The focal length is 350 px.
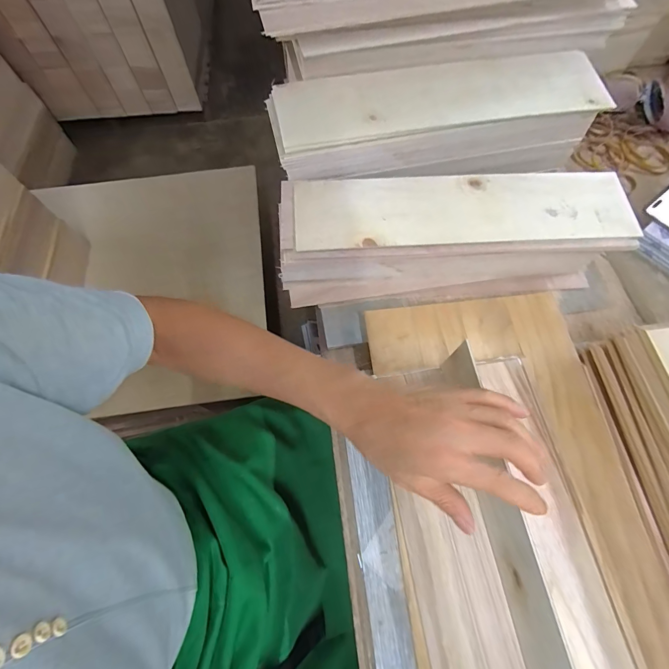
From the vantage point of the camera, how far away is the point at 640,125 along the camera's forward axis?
57.5 cm

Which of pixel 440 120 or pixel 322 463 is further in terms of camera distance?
pixel 322 463

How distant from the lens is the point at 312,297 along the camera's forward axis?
43.2cm

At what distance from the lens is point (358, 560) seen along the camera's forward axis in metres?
0.367

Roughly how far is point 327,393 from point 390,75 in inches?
14.60

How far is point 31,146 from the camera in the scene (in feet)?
4.172

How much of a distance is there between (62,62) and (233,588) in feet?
5.890

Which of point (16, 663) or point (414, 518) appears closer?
point (16, 663)

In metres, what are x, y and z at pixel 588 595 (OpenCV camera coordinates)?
(0.243, 0.249, 0.332)

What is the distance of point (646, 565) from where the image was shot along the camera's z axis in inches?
13.57

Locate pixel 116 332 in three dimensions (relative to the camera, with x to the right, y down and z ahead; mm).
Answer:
(-172, -1, 274)

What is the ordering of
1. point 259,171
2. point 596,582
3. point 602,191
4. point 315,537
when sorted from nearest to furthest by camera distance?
point 596,582 → point 602,191 → point 315,537 → point 259,171

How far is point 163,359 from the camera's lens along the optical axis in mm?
321

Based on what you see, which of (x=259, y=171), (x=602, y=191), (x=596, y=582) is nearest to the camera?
(x=596, y=582)

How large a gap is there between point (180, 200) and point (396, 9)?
677 millimetres

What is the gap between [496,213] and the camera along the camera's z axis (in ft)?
1.256

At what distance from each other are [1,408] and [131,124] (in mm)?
1811

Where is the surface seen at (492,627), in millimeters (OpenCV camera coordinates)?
(147, 273, 323)

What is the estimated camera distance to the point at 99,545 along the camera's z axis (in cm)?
23.1

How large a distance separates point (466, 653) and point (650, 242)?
553 millimetres

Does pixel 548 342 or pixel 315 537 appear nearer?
pixel 548 342

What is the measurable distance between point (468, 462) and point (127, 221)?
934 mm

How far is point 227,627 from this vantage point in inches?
14.40
